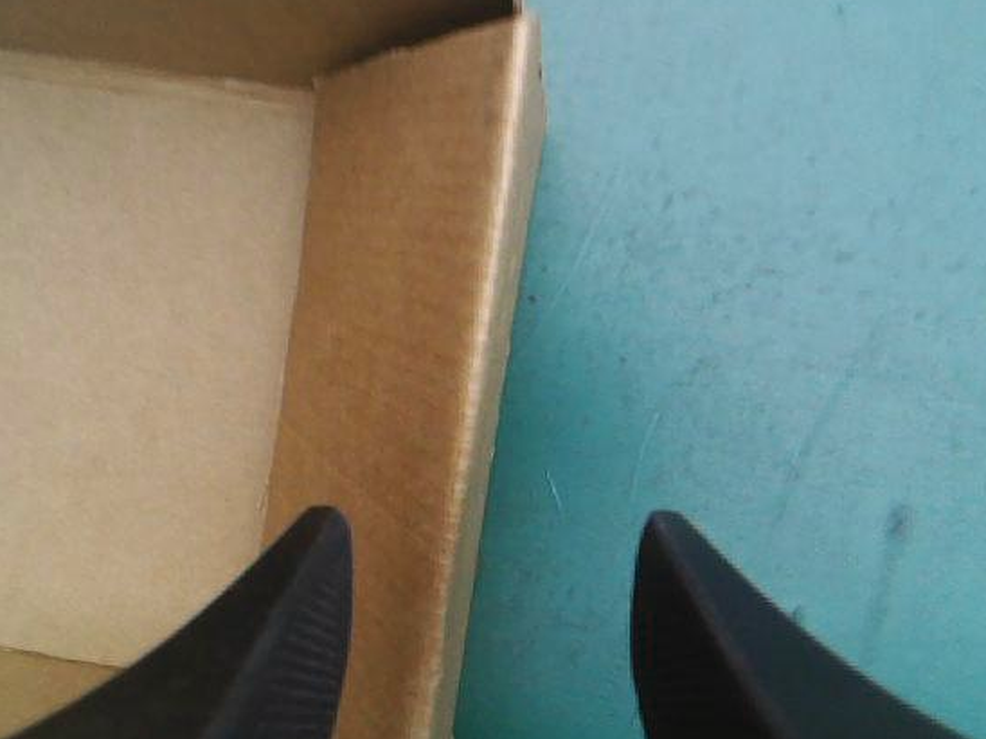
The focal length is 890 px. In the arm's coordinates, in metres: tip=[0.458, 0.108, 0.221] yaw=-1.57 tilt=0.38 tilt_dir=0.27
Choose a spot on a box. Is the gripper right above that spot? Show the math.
Box: pixel (222, 182)
Where the gripper would land: (531, 452)
Error right in the picture ≈ -0.091 m
Error up in the picture ≈ 0.076 m
Picture right, in the arm's axes = (cos(yaw), sin(yaw)) = (cos(-1.57), sin(-1.57)) = (0.001, -1.000)
Picture up, in the arm's axes = (-sin(yaw), cos(yaw)) = (1.000, 0.001)
Move = error right · picture right + error up · picture up = -0.091 · (0.001, -1.000) + 0.076 · (1.000, 0.001) = (0.076, 0.091) m
Goal = tip + move = (0.458, 0.108) + (0.076, 0.091) = (0.534, 0.199) m
Distance to move = √(0.076² + 0.091²) = 0.119 m
Lined up (within 0.02 m)? 0.119 ≥ 0.02, so no
